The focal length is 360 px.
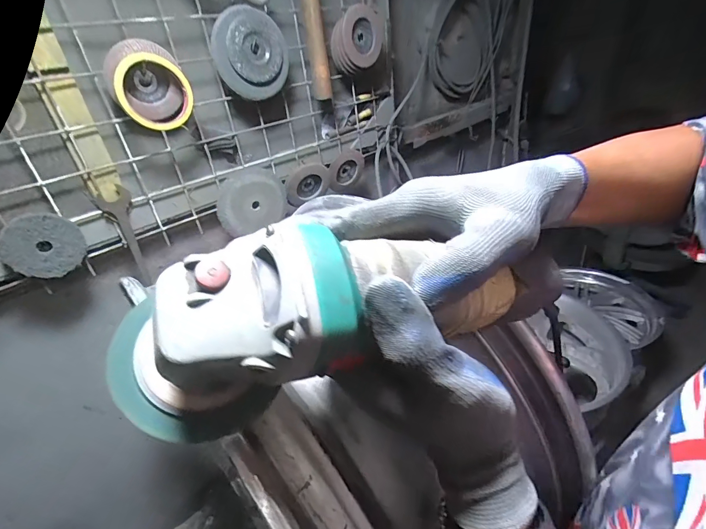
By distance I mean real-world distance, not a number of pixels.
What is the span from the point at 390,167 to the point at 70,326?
0.682 metres

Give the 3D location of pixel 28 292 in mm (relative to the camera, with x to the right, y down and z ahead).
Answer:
(-473, 41, 527)

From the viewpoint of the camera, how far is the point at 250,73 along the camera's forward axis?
0.551m

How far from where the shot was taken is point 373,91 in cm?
74.0

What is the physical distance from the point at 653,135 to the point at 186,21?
59.2cm

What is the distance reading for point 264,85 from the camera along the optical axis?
1.882 feet

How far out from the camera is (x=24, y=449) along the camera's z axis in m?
0.575

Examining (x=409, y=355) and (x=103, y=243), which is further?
(x=103, y=243)

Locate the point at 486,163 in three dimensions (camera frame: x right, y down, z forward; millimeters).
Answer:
(463, -348, 1250)

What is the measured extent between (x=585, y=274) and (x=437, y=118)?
0.937 m

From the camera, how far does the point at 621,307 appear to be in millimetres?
1260

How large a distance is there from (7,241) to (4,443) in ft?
1.107

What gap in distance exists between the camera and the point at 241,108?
599 millimetres

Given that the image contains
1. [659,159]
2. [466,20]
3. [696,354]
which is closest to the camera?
[659,159]

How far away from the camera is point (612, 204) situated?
11.75 inches

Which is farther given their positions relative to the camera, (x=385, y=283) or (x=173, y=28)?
(x=173, y=28)

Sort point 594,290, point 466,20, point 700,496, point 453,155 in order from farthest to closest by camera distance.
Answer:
point 594,290, point 453,155, point 466,20, point 700,496

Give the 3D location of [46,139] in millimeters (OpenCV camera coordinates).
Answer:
(-388, -158, 457)

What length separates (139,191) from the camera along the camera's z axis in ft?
1.781

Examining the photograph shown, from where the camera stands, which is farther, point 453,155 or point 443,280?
point 453,155

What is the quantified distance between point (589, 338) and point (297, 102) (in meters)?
0.975

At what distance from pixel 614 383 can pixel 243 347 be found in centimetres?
94.2

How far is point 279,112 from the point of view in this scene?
0.632m
